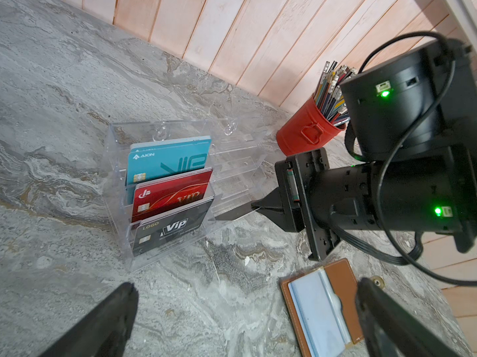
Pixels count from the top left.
### The red cup is the goal: which vertical direction on screen gets the red card there?
up

### which way does the red card need to move to get to the red cup? left or right?
right

### Which way does the red cup need to move relative to the camera to reach the red card, farther or closer?
closer

